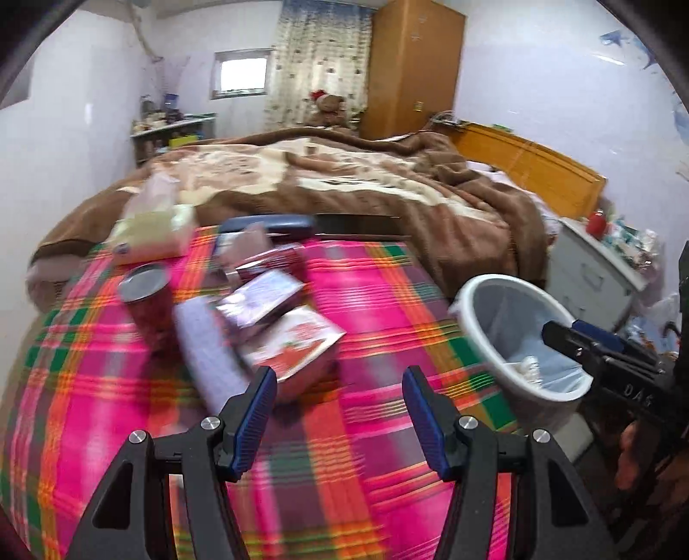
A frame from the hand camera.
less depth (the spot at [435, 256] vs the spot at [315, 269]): spot at [315, 269]
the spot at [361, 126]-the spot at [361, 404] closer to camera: spot at [361, 404]
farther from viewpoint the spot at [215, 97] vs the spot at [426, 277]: spot at [215, 97]
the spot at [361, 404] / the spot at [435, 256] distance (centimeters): 55.6
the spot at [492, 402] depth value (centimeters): 21.4
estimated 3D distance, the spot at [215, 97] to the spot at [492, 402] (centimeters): 291.1
